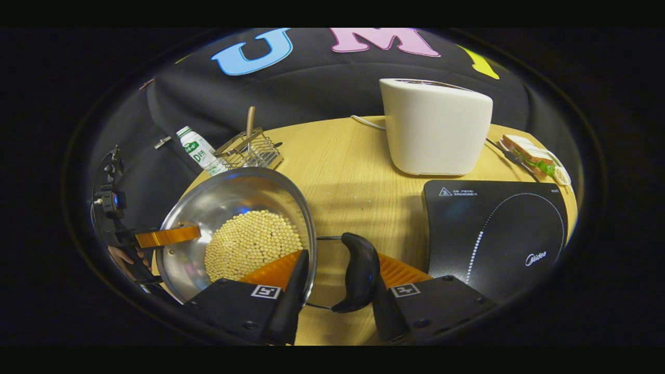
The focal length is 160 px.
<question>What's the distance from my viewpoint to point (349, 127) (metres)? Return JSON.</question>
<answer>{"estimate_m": 0.365}</answer>
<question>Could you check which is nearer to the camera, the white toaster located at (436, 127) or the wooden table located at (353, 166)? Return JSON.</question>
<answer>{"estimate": "white toaster"}</answer>
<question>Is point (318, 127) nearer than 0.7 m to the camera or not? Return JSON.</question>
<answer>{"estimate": true}</answer>
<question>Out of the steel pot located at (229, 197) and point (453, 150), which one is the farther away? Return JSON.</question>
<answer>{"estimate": "steel pot located at (229, 197)"}</answer>
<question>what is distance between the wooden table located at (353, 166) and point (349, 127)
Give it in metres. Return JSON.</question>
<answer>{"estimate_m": 0.185}</answer>
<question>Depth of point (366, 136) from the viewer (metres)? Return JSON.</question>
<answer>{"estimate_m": 0.319}</answer>
